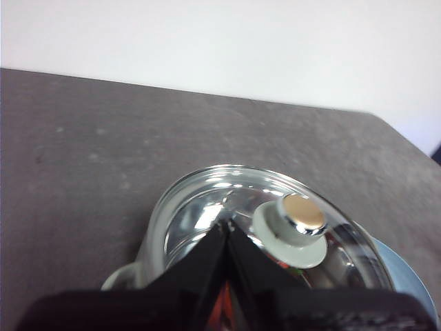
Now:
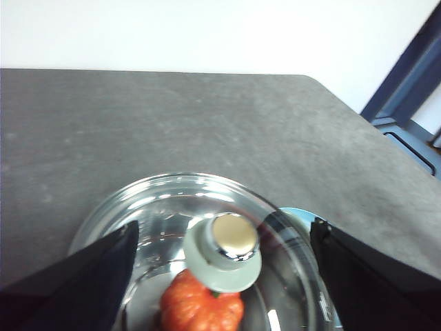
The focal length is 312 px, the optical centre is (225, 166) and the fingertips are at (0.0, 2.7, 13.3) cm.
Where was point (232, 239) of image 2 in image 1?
[301, 215]
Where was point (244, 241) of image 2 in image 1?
[313, 219]
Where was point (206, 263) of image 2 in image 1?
[274, 236]
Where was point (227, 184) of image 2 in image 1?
[292, 184]
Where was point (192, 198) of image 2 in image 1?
[259, 193]
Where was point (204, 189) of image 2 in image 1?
[271, 187]
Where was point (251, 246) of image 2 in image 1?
[320, 225]
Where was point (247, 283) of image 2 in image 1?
[312, 260]
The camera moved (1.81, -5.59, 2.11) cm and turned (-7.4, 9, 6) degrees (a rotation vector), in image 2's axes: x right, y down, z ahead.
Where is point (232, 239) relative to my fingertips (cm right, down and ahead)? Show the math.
Same point in image 1: (301, 215)
Lens distortion: small
Corrected for the turn = (301, 215) rotated by (7.4, -9, -6) degrees = (253, 168)
Disparity in y = 168 − 239 = -71 px
Pixels from centre = 168 − 166 = 2 px
Depth = (focal length × move down − pixels from centre × move ahead) / disparity = (312 × (-5.59) − 2 × 2.11) / (-71) = (-1744.08 − 4.22) / (-71) = -1748.3 / (-71) = 24.6 cm
Right of the camera = (x − centre x) × depth / focal length = (232 − 225) × 24.6 / 312 = 0.6 cm
Down from the camera = (y − centre y) × depth / focal length = (239 − 166) × 24.6 / 312 = 5.8 cm
From the fingertips = (right, down, depth) − fingertips = (0.6, 5.8, 24.6) − (0.0, 2.7, 13.3) = (0.6, 3.1, 11.3) cm
Between the fingers? no
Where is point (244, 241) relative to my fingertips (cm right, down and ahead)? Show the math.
Same point in image 1: (313, 219)
Lens distortion: small
Corrected for the turn = (313, 219) rotated by (7.4, -9, -6) degrees = (264, 171)
Disparity in y = 171 − 241 = -70 px
Pixels from centre = 171 − 166 = 5 px
Depth = (focal length × move down − pixels from centre × move ahead) / disparity = (312 × (-5.59) − 5 × 2.11) / (-70) = (-1744.08 − 10.55) / (-70) = -1754.63 / (-70) = 25.1 cm
Right of the camera = (x − centre x) × depth / focal length = (244 − 225) × 25.1 / 312 = 1.5 cm
Down from the camera = (y − centre y) × depth / focal length = (241 − 166) × 25.1 / 312 = 6.0 cm
From the fingertips = (right, down, depth) − fingertips = (1.5, 6.0, 25.1) − (0.0, 2.7, 13.3) = (1.5, 3.3, 11.8) cm
Between the fingers? no
